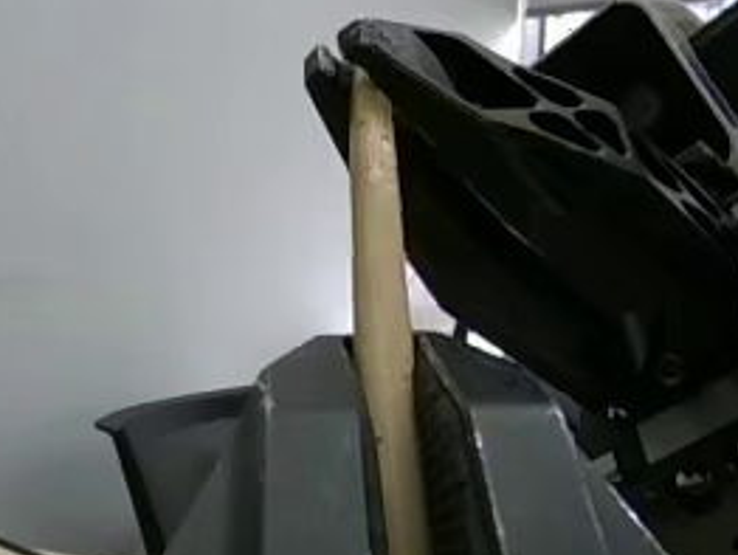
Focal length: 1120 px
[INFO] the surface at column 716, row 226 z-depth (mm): 162
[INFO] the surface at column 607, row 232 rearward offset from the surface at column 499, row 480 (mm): 76
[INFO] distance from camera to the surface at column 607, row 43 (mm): 189
